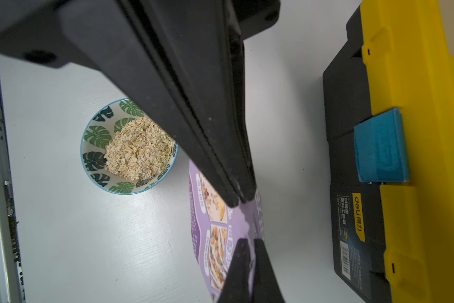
The remaining forward travel before the fingers are even with the lilac pouch is 2.7 centimetres.
Distance from the claw tips to the bowl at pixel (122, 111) is estimated at 26.2 centimetres.
In this image, the lilac pouch sits on the gripper's left.
